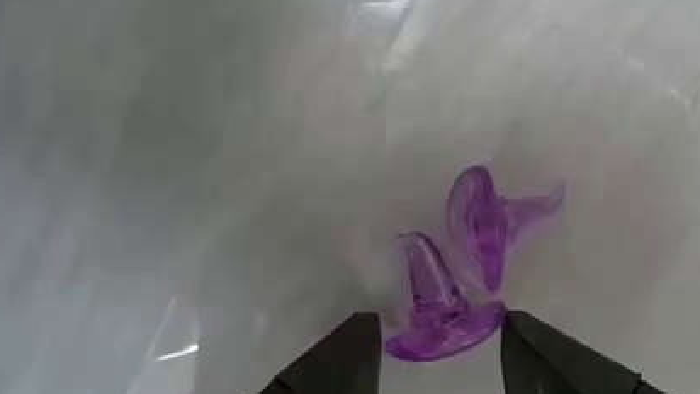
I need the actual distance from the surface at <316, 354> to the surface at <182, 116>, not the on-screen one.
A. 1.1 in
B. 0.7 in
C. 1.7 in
C. 1.7 in
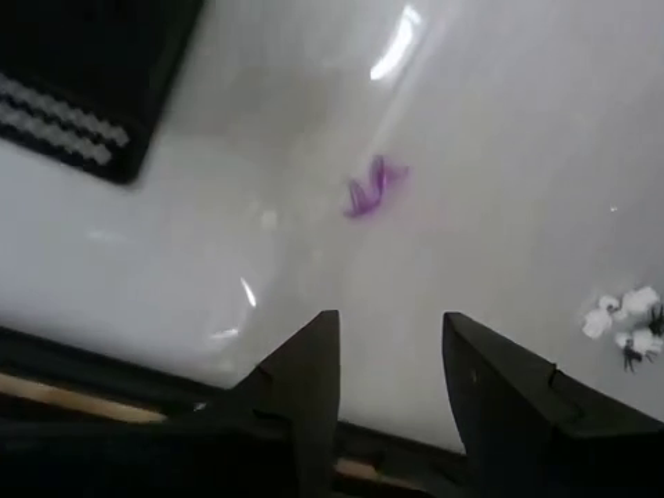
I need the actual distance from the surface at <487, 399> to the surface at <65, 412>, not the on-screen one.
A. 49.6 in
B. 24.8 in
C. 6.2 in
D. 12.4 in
D. 12.4 in
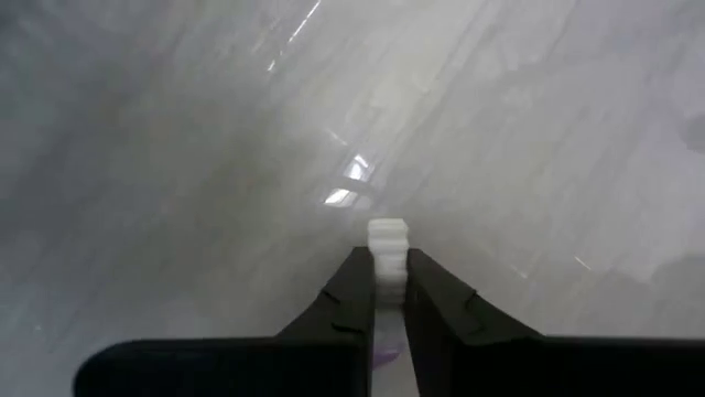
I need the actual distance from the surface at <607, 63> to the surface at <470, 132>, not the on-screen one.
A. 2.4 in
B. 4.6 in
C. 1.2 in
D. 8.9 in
A. 2.4 in
